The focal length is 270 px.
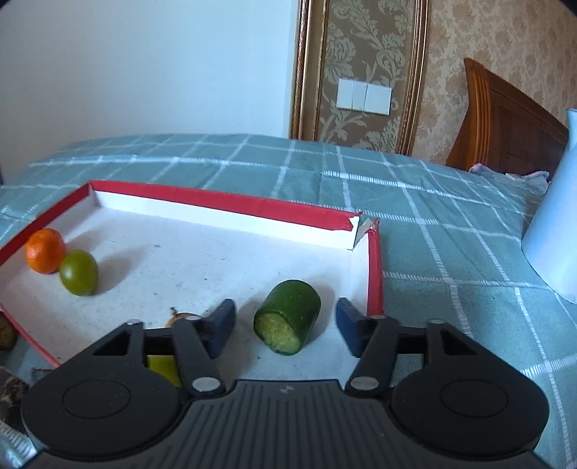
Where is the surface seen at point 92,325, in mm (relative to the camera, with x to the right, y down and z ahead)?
(-135, 59, 145)

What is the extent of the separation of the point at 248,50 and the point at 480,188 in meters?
0.697

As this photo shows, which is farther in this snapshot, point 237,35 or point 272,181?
point 237,35

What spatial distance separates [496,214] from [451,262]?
21.4 cm

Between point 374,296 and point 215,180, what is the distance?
0.872 feet

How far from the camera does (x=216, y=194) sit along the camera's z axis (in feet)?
0.780

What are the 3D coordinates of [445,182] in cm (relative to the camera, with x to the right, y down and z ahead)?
(29.2, -10.7, 42.3)

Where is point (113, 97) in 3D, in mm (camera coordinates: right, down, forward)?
(-542, -449, 628)

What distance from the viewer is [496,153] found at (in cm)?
74.7

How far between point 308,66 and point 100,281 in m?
0.685

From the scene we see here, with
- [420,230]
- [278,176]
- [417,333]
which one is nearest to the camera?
[417,333]

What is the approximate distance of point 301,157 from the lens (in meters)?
0.433

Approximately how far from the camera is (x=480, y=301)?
7.49 inches

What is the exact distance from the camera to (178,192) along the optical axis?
24.5 centimetres

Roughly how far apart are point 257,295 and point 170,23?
815 millimetres

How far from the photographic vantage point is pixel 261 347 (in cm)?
15.3

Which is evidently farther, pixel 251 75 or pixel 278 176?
pixel 251 75

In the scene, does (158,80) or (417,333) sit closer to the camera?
(417,333)

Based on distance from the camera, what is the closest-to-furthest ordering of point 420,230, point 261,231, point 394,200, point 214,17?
1. point 261,231
2. point 420,230
3. point 394,200
4. point 214,17

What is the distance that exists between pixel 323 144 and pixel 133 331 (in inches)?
19.52

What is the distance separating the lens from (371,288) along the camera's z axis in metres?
0.160

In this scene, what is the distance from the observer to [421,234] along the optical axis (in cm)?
27.0

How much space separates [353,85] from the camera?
65.8cm
